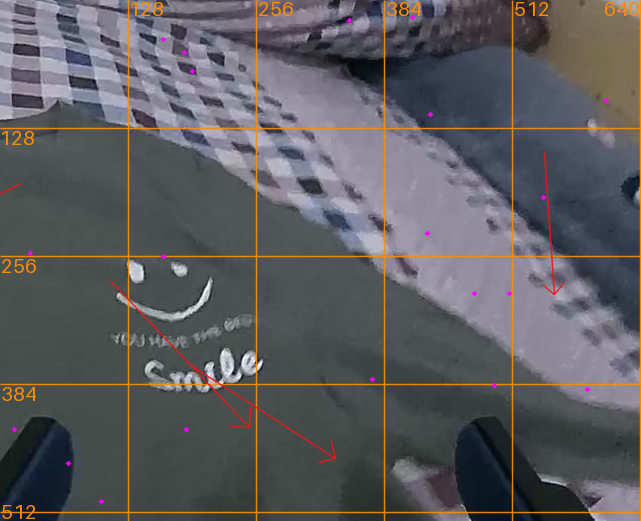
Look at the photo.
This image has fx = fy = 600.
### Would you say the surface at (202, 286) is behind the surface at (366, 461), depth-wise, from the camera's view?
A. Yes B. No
A.

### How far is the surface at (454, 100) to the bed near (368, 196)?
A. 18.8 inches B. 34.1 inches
A.

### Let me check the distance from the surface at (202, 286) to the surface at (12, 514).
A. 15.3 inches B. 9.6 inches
B.

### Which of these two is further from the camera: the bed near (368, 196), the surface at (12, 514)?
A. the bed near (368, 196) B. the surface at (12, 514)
A.

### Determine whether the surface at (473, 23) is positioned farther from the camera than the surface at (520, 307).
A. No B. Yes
B.

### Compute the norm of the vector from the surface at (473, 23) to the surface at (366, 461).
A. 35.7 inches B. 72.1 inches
A.

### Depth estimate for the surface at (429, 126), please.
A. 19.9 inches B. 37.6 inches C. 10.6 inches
B.

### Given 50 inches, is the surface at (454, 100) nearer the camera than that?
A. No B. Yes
B.

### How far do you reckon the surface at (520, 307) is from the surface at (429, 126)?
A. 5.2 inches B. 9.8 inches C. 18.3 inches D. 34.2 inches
C.

